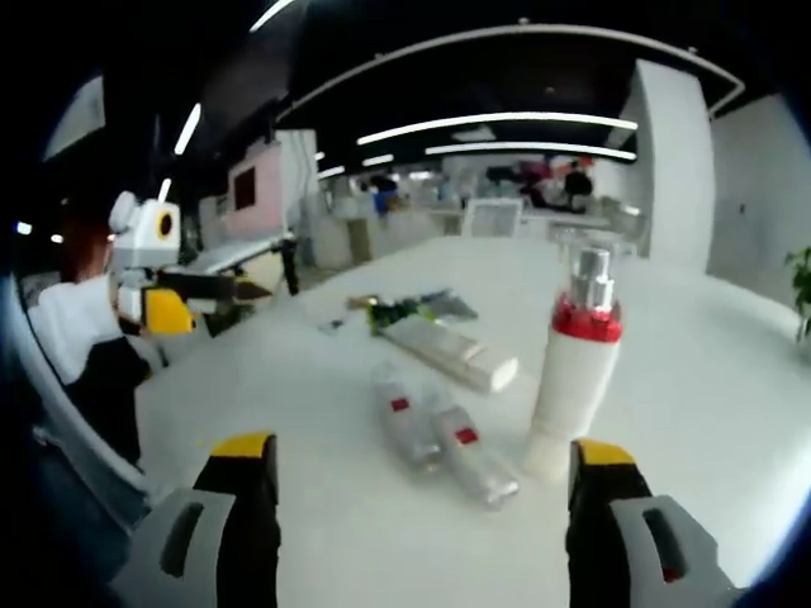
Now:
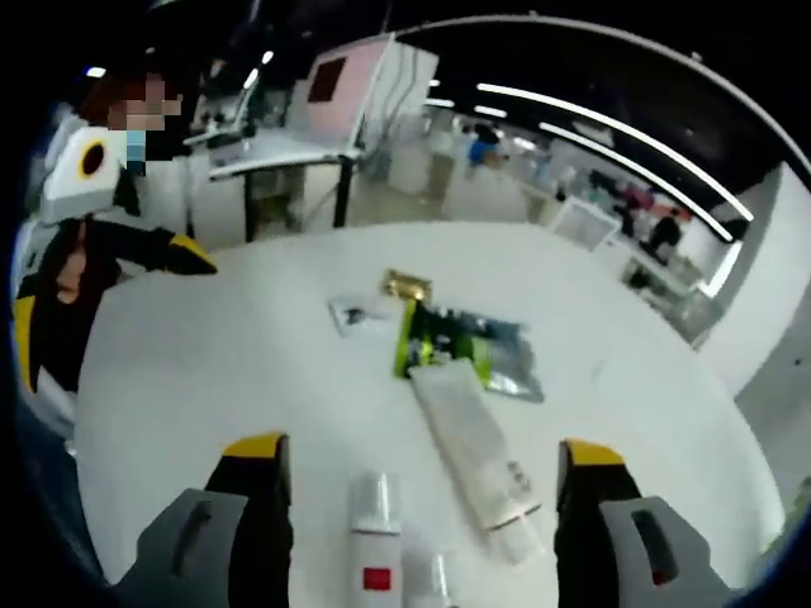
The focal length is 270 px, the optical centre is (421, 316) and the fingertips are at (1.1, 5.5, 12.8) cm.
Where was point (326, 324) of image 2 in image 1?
[319, 335]
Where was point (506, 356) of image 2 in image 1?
[441, 306]
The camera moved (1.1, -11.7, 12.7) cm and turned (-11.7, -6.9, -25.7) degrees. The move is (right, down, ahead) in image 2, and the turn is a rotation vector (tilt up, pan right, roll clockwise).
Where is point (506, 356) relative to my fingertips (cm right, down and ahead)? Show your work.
Match in image 1: (441, 306)
Lens distortion: small
With the camera's turn undone = (441, 306) rotated by (11.7, 6.9, 25.7) degrees = (489, 268)
Shift in y = 268 - 356 = -88 px
Pixels from centre = 268 - 316 = -48 px
Depth = (focal length * move down - pixels from centre * move ahead) / shift = (270 * (-11.7) - (-48) * 12.7) / (-88) = (-3159 - (-609.6)) / (-88) = -2549.4 / (-88) = 29.0 cm
Right of the camera: about 9.5 cm
Down from the camera: about 4.5 cm
From the fingertips = (right, down, depth) - fingertips = (9.5, 4.5, 29.0) - (1.1, 5.5, 12.8) = (8.4, -1.0, 16.2) cm
If I closed now, would that point be between the fingertips? no
